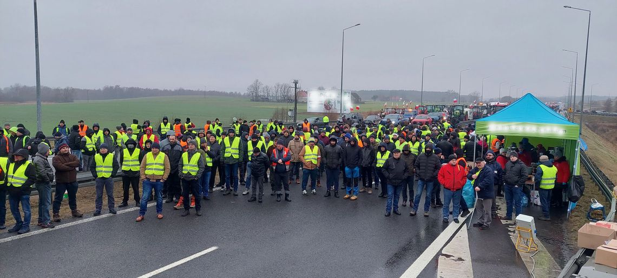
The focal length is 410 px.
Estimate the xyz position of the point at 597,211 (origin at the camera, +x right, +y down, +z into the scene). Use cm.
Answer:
(727, 183, 1034)

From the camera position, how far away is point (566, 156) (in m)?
13.3

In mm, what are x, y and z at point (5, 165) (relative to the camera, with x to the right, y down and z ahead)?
(-5772, 511, 7848)

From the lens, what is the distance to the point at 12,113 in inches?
1927

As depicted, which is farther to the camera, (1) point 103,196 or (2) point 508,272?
(1) point 103,196

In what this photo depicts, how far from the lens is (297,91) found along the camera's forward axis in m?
67.1

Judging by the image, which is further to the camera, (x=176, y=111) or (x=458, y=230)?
(x=176, y=111)

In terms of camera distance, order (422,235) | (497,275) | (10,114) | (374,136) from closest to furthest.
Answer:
1. (497,275)
2. (422,235)
3. (374,136)
4. (10,114)

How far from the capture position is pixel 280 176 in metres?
11.0

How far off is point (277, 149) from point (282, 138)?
263 cm

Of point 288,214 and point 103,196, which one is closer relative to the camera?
point 288,214

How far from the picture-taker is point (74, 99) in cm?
7638

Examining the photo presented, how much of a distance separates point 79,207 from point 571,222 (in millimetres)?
11879

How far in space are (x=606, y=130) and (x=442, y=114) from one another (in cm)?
3802

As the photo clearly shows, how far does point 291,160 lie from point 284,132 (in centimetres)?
131

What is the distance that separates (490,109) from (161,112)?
1910 inches

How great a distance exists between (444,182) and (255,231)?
4.23m

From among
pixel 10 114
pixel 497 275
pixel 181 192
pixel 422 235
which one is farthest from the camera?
pixel 10 114

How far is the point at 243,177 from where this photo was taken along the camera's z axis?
42.3ft

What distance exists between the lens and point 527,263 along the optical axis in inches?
274

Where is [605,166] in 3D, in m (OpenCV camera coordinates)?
(19.14, 1.79, 26.50)

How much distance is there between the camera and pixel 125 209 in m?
9.86

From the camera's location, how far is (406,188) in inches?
416
